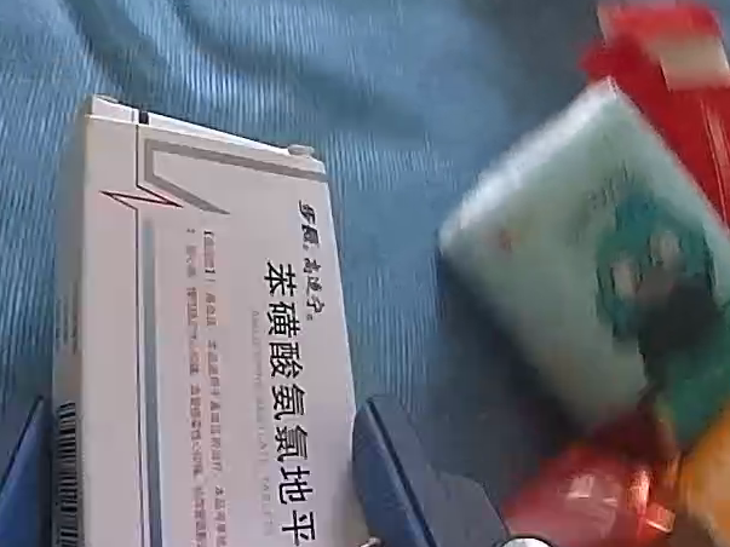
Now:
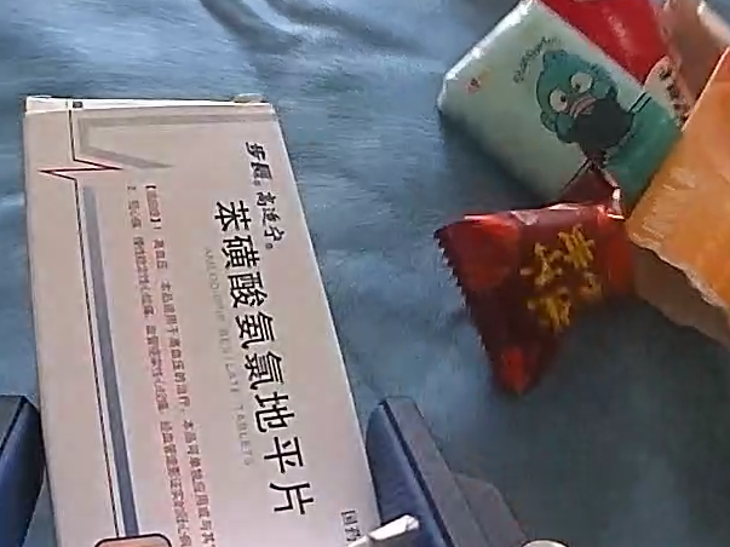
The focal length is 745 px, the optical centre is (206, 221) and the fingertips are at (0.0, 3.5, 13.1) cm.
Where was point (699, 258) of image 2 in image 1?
out of view
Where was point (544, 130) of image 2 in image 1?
[596, 323]
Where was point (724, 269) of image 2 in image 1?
out of view
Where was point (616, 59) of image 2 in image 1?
[710, 198]
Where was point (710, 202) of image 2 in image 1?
out of view
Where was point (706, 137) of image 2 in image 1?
out of view
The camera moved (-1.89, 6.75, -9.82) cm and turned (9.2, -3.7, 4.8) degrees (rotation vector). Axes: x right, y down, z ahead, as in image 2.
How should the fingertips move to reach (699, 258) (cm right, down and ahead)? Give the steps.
Match in image 1: out of view, so can't triangulate
Depth by eye ≈ 19.7 cm
Right of the camera ≈ 15.5 cm
Down from the camera ≈ 1.2 cm
Offset = (right, down, depth) - fingertips = (15.5, 1.2, 19.7) - (0.0, 3.5, 13.1) = (15.5, -2.3, 6.6) cm
Between the fingers? no
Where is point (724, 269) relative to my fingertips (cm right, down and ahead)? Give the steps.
Match in image 1: out of view, so can't triangulate
Depth by eye ≈ 19.1 cm
Right of the camera ≈ 16.2 cm
Down from the camera ≈ 1.5 cm
Offset = (right, down, depth) - fingertips = (16.2, 1.5, 19.1) - (0.0, 3.5, 13.1) = (16.2, -2.0, 6.0) cm
Between the fingers? no
